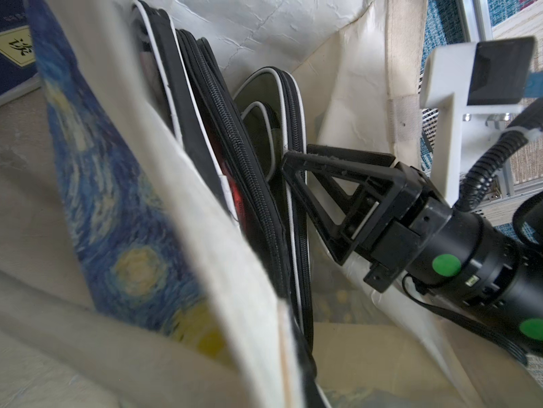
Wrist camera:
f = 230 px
**Question:** Which has more distance from the camera: the spot at pixel column 316, row 167 or the spot at pixel column 531, row 147? Use a full sentence.
**Answer:** Depth comparison of the spot at pixel column 531, row 147 and the spot at pixel column 316, row 167: the farther is the spot at pixel column 531, row 147.

**Question:** Which has more distance from the camera: the spot at pixel column 531, row 219 or the spot at pixel column 350, row 56? Use a full sentence.
**Answer:** Depth comparison of the spot at pixel column 350, row 56 and the spot at pixel column 531, row 219: the farther is the spot at pixel column 350, row 56.

**Question:** Which has more distance from the camera: the spot at pixel column 62, row 379 or the spot at pixel column 451, row 73? Use a full sentence.
**Answer:** Depth comparison of the spot at pixel column 451, row 73 and the spot at pixel column 62, row 379: the farther is the spot at pixel column 62, row 379.

**Question:** What's the camera depth reading for the spot at pixel column 214, row 70, in cm? Use a full sentence.
**Answer:** The spot at pixel column 214, row 70 sits 15.4 centimeters from the camera.

**Question:** I want to know how far the spot at pixel column 214, row 70 is from the spot at pixel column 316, row 167. Report lengths in cm. Use a full sentence.
**Answer:** The direct distance between the spot at pixel column 214, row 70 and the spot at pixel column 316, row 167 works out to 9.3 centimeters.

**Question:** If you measured straight from the spot at pixel column 451, row 73 to the spot at pixel column 531, row 147 with a ruler, what would you get, in cm? Use a full sentence.
**Answer:** A straight line from the spot at pixel column 451, row 73 to the spot at pixel column 531, row 147 would be 74.8 centimeters long.

